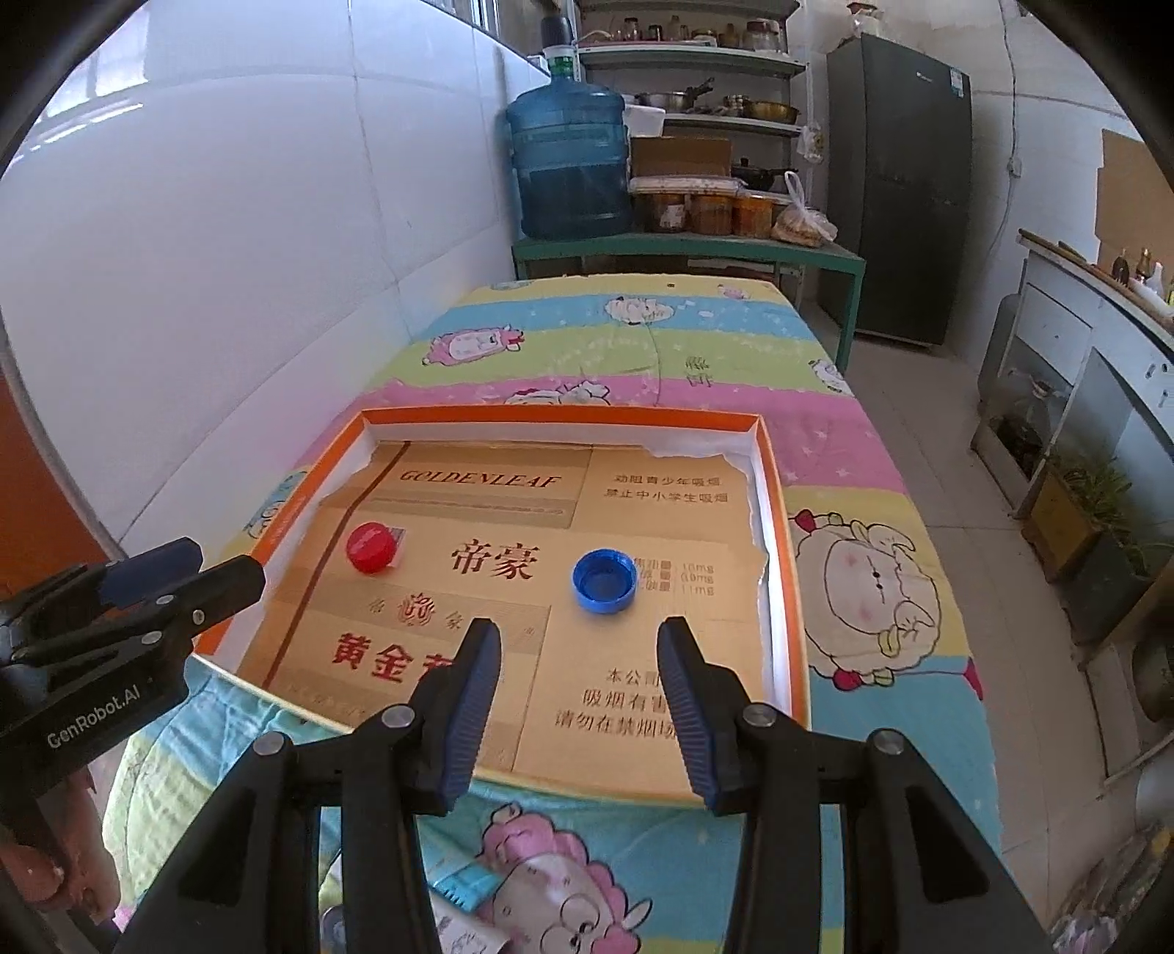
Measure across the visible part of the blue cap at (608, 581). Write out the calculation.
Real size ≈ 3.2 cm
Edge pixels: (571, 581), (637, 581)
Apparent size = 637 - 571 = 66 px
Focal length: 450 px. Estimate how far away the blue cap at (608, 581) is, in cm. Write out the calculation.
Depth = focal length * real size / apparent size = 450 * 3.2 / 66 = 21.8 cm
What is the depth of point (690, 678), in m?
0.092
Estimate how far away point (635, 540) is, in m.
0.243
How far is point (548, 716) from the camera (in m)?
0.181
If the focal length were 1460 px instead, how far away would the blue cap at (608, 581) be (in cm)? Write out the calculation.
Depth = focal length * real size / apparent size = 1460 * 3.2 / 66 = 70.8 cm
